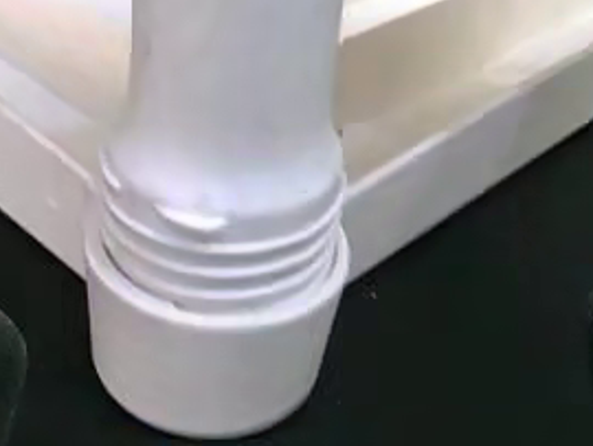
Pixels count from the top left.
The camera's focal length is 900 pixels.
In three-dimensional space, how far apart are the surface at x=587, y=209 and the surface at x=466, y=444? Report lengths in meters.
0.112 m
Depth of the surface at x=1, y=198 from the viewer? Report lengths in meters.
0.221 m
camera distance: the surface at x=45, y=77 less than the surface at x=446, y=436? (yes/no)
no
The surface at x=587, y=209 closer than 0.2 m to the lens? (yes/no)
no
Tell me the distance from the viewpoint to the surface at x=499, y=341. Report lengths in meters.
0.215 m
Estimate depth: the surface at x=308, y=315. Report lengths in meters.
0.168 m
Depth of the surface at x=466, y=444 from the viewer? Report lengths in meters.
0.187 m
